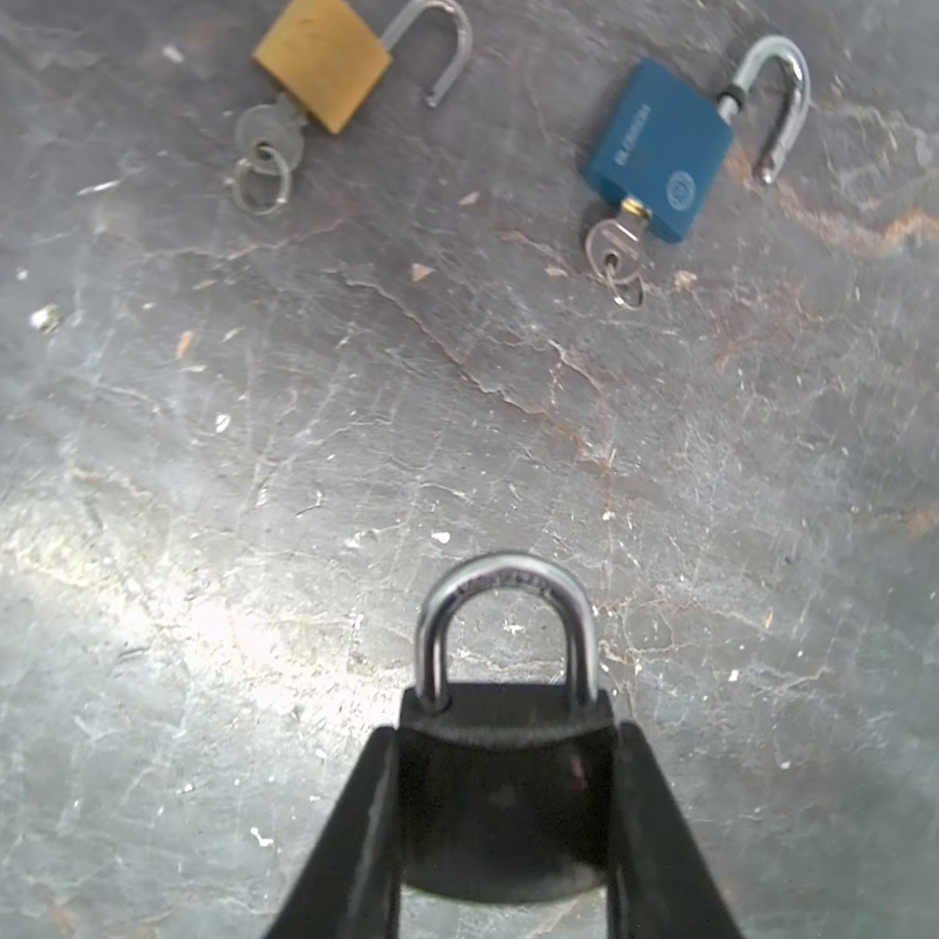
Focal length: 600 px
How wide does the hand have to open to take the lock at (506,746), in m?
0.031

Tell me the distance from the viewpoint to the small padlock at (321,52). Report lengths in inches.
5.8

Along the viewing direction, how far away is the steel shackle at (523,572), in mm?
105

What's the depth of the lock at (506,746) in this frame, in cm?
8.3

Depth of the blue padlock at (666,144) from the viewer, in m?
0.176

